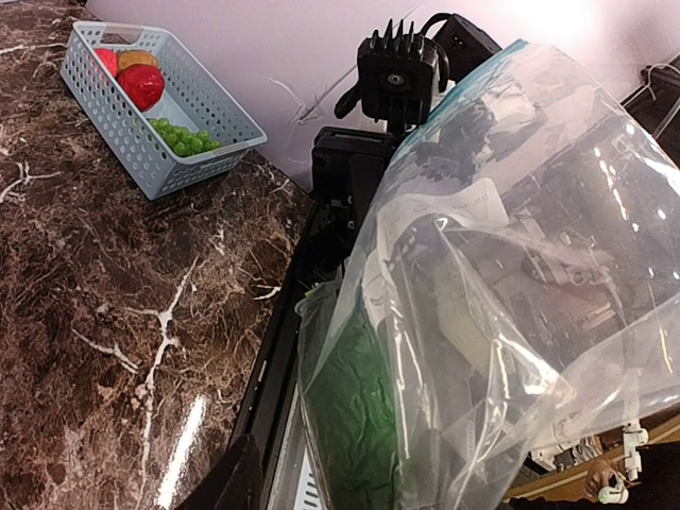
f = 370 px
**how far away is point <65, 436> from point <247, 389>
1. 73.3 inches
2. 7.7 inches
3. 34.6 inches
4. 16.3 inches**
2

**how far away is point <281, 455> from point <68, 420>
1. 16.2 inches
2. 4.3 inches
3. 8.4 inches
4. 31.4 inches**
3

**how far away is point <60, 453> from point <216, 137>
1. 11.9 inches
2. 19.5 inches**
2

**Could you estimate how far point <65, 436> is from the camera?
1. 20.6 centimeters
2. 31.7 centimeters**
1

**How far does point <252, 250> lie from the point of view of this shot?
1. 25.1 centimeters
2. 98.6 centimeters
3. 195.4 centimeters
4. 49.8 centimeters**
4

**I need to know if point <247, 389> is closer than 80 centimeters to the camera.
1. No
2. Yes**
2

